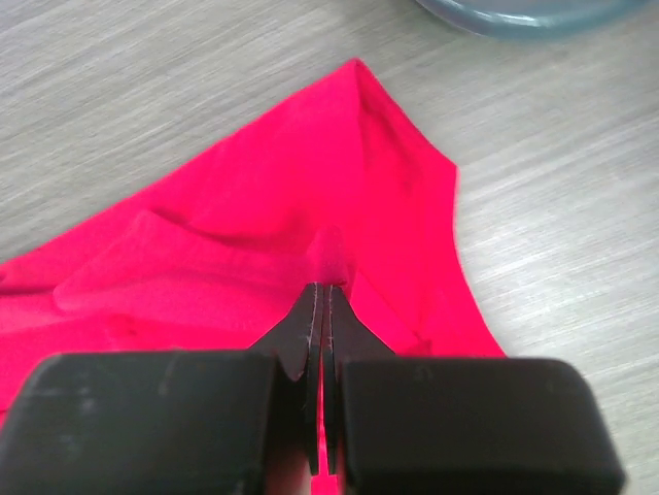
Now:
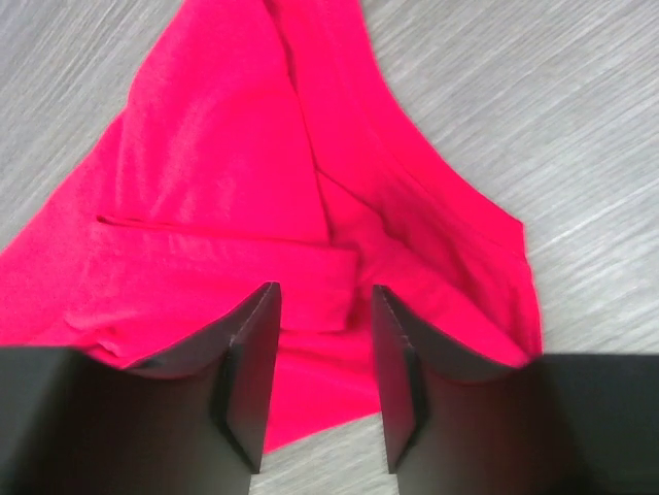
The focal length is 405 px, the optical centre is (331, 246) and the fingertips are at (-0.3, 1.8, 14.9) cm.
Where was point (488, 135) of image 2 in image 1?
[515, 310]
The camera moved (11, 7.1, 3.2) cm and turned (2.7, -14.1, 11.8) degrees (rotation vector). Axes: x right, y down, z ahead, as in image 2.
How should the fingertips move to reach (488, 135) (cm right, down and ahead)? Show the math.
Same point in image 1: (515, 310)
Lens distortion: small
With the camera's turn undone = (515, 310) rotated by (-2.7, 14.1, -11.8) degrees = (669, 285)
Disparity in x = 669 - 488 = 181 px
Pixels from centre = 669 - 331 = 338 px
Depth = (focal length * move right - pixels from centre * move ahead) / disparity = (405 * 11 - 338 * 3.2) / 181 = (4455 - 1081.6) / 181 = 3373.4 / 181 = 18.6 cm
Right of the camera = (x - centre x) * depth / focal length = (488 - 331) * 18.6 / 405 = 7.2 cm
Down from the camera = (y - centre y) * depth / focal length = (135 - 246) * 18.6 / 405 = -5.1 cm
From the fingertips = (right, down, depth) - fingertips = (7.2, -5.1, 18.6) - (-0.3, 1.8, 14.9) = (7.5, -6.9, 3.7) cm
Would closing now pinch that exact spot? no
